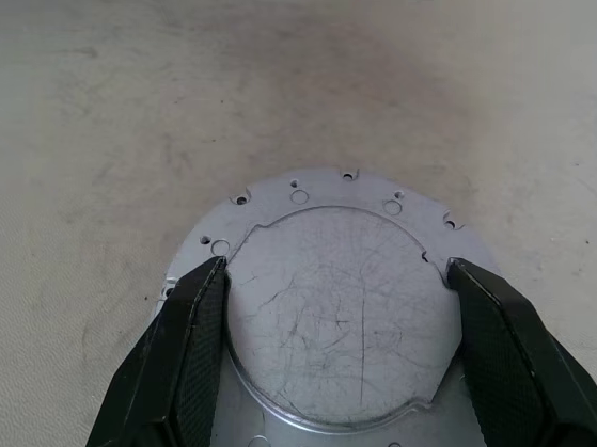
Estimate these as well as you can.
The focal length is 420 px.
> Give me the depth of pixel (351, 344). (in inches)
3.7 in.
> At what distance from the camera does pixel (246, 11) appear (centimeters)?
20.0 cm.
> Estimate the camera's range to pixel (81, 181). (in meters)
0.139 m.
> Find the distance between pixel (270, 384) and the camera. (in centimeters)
9.0 cm.
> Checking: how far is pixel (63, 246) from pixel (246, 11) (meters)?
0.142 m.
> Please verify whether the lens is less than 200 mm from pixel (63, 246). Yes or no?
Yes.
